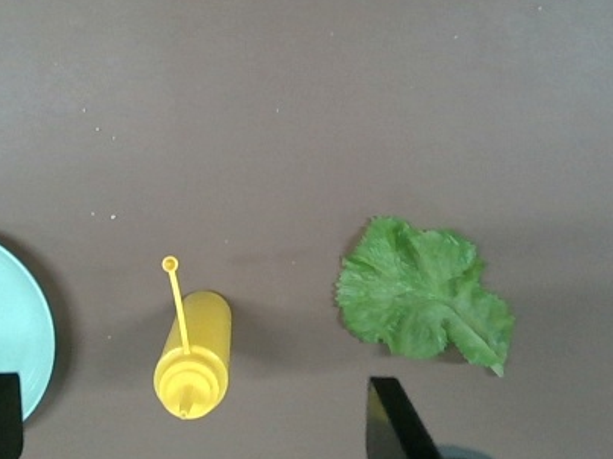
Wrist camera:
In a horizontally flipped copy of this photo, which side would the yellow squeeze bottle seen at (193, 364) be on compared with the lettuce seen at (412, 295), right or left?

right

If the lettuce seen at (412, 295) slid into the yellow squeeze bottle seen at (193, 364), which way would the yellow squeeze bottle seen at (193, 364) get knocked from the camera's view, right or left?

left

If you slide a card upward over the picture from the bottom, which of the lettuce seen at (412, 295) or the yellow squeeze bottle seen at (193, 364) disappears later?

the lettuce

